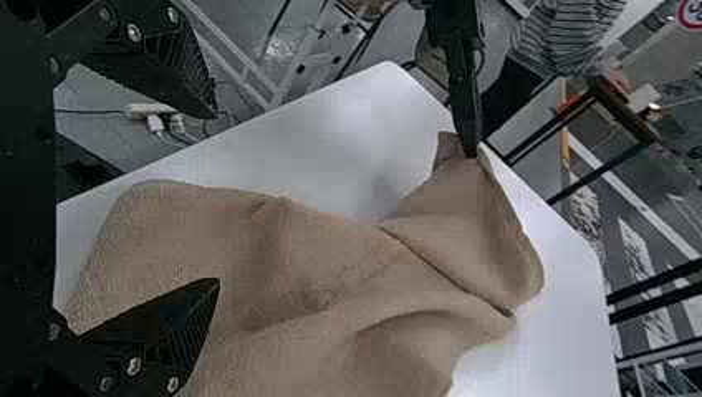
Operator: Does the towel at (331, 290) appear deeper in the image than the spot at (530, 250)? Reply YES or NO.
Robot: NO
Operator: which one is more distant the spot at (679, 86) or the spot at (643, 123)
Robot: the spot at (679, 86)
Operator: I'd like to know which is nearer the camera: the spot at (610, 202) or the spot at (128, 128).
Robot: the spot at (128, 128)
